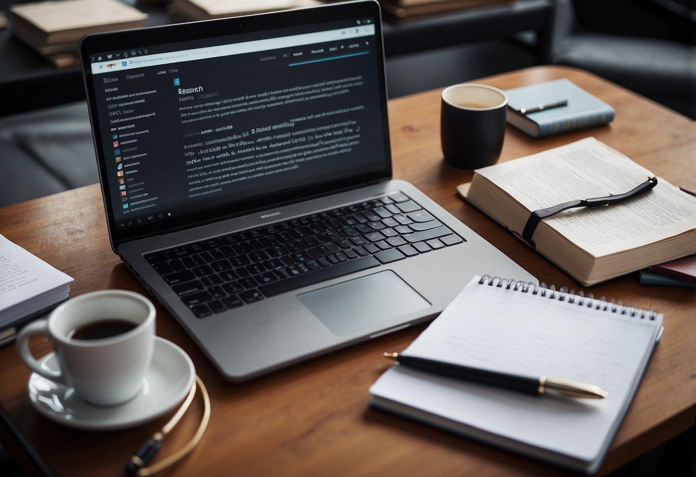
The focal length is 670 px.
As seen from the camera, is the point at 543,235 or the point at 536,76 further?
the point at 536,76

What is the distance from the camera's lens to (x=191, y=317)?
756 millimetres

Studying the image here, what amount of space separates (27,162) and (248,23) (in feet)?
3.64

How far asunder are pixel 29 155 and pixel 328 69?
1.17 m

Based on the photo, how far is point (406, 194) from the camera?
103 cm

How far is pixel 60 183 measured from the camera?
1666 mm

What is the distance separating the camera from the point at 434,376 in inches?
27.1

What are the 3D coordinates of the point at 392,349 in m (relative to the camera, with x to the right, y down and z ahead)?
(0.05, 0.13, 0.76)

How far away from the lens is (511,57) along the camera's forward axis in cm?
301

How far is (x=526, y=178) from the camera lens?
100 centimetres

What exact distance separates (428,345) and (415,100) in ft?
2.67

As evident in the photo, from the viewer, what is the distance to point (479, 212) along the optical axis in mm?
1025

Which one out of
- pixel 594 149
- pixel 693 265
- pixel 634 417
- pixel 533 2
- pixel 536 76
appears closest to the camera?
pixel 634 417

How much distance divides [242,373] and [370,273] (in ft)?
0.78

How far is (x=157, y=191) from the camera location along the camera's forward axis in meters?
0.88

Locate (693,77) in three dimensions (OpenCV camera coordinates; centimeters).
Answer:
(115, -53, 221)

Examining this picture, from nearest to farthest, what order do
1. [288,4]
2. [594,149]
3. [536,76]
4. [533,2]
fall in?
[594,149] < [536,76] < [288,4] < [533,2]

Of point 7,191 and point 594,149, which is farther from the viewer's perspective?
point 7,191

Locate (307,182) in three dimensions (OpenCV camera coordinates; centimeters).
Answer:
(-6, -8, 99)

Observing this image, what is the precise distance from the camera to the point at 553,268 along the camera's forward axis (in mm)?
903

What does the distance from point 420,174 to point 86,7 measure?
1.27m

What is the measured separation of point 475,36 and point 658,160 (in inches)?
47.2

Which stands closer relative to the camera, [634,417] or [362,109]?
[634,417]
